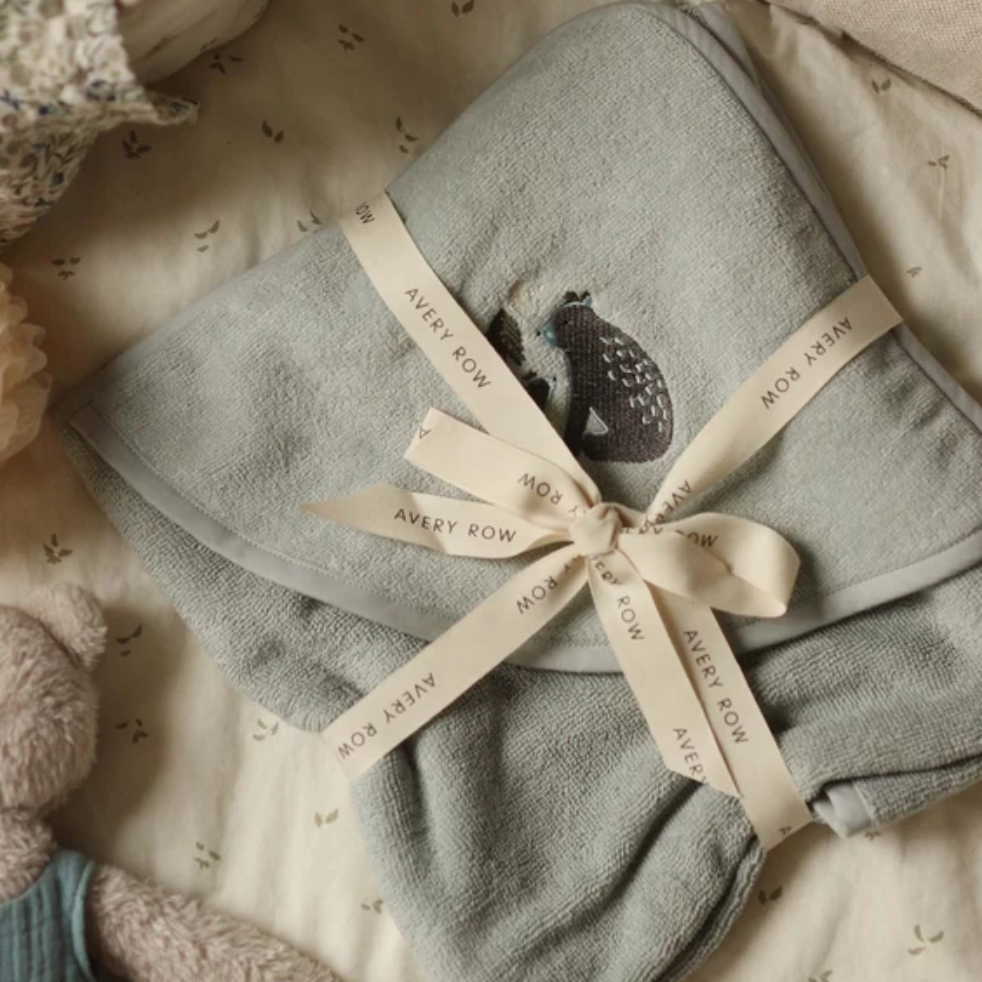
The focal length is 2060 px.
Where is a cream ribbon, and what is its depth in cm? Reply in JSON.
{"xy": [594, 538], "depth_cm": 76.4}
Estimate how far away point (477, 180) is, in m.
0.789
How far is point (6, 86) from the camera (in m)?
0.690
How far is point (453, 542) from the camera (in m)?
0.778
